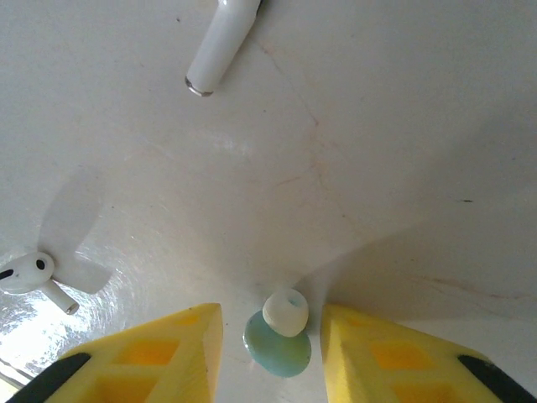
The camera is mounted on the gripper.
> How far does the camera sit from the loose bud near (286,313)? Tell me briefly.
Its depth is about 89 mm.
> Does the end effector have to travel left to line up with the shiny white bud near (29,275)? Answer yes or no.
yes
> L/R offset to the loose bud near (286,313) from the tips? Tell me briefly.
Best guess: 4 mm to the right.
> State the up/down offset of the loose bud near (286,313) from the gripper's pointing line in the gripper's own frame. Tell me briefly.
Nudge it 5 mm up.
